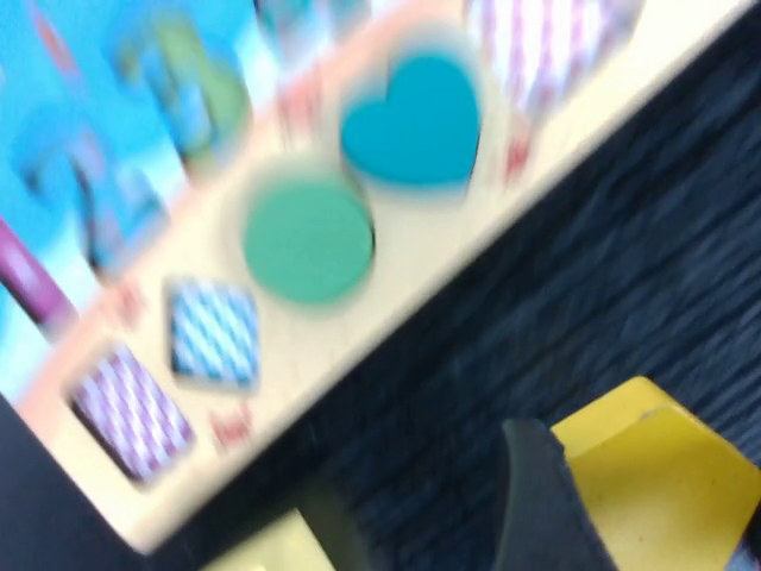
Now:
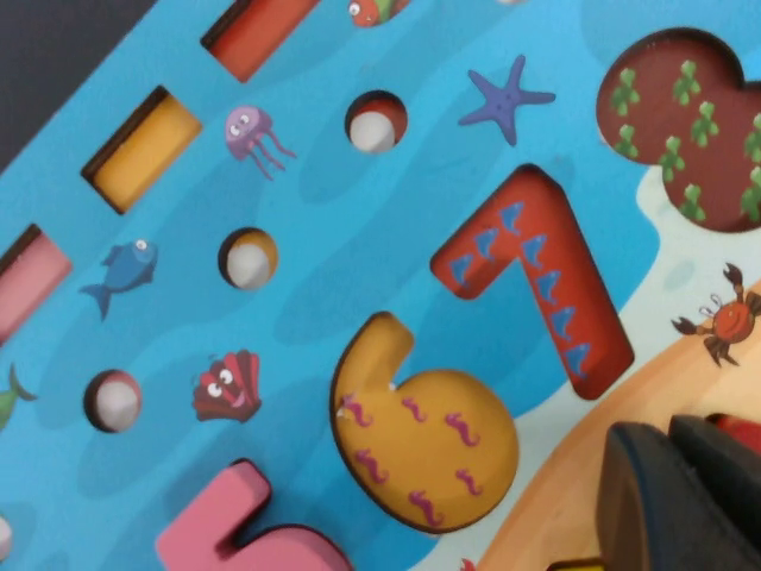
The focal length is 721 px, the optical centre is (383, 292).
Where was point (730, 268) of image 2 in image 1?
out of view
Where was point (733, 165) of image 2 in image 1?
out of view
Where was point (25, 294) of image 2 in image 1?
out of view
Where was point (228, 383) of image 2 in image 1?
out of view
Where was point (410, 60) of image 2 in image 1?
out of view
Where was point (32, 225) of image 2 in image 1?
out of view
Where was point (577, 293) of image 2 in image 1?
out of view
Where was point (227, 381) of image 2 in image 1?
out of view
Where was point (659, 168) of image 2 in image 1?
out of view
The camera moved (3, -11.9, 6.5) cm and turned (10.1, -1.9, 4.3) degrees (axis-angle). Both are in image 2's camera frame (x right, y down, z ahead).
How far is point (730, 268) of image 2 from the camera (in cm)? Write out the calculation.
Same point in image 1: out of view, so can't triangulate
Estimated depth ≈ 12.5 cm
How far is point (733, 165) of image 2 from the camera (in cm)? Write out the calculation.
Same point in image 1: out of view, so can't triangulate
Estimated depth ≈ 13.0 cm
